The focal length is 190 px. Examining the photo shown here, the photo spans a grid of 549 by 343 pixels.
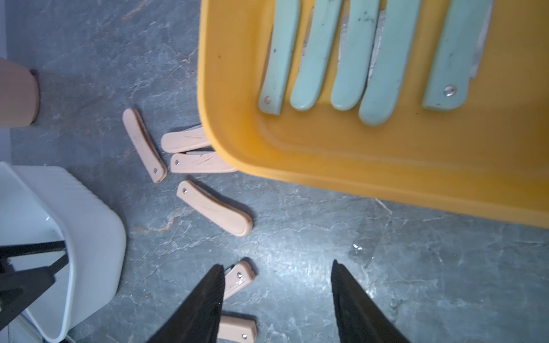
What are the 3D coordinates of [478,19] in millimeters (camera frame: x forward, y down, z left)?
(119, -86, -127)

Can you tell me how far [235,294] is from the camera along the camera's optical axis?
20.7cm

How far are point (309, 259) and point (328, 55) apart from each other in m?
0.16

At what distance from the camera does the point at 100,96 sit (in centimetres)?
28.0

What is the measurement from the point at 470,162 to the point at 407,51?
79 millimetres

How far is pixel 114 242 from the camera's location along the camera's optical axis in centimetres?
25.6

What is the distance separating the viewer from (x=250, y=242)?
7.71 inches

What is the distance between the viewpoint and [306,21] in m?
0.16

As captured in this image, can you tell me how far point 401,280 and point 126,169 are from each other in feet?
1.09

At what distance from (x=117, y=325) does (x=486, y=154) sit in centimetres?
48.0

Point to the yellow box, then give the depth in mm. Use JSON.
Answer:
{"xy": [207, 89], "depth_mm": 128}

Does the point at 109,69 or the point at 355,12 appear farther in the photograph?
the point at 109,69

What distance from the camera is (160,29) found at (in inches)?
8.94

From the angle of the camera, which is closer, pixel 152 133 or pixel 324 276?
pixel 324 276

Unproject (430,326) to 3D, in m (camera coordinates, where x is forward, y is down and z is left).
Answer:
(0.139, 0.108, -0.113)

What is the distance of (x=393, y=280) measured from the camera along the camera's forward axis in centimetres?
14.6

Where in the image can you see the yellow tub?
[327,166]

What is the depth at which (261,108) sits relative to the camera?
0.567 feet

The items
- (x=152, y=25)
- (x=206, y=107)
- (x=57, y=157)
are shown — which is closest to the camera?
(x=206, y=107)
